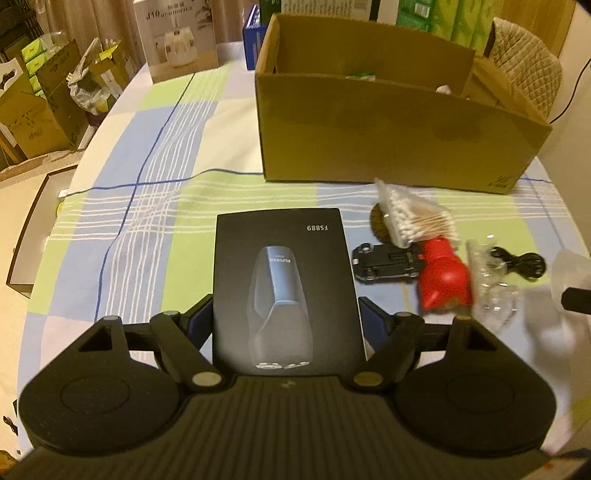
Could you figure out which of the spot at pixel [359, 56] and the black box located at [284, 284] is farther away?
The spot at pixel [359, 56].
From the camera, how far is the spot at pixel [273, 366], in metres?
Around 0.119 m.
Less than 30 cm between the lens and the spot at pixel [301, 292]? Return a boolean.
True
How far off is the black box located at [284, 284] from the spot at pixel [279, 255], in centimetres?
Around 1.8 cm.
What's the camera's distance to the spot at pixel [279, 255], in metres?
Around 0.148 m.
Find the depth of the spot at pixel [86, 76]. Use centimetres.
Around 69.6 cm.
